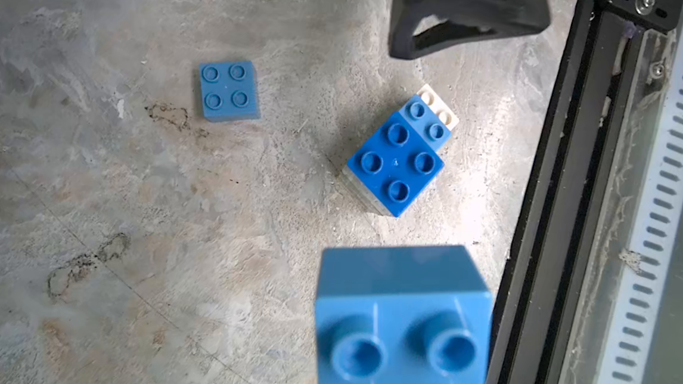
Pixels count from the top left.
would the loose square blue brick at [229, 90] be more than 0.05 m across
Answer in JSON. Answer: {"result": false}
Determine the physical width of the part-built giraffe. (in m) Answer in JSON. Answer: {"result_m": 0.05}
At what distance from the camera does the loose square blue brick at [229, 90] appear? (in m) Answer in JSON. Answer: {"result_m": 0.25}
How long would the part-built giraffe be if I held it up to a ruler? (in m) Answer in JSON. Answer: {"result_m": 0.09}
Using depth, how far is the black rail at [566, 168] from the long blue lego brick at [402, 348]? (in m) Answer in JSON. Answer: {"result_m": 0.28}
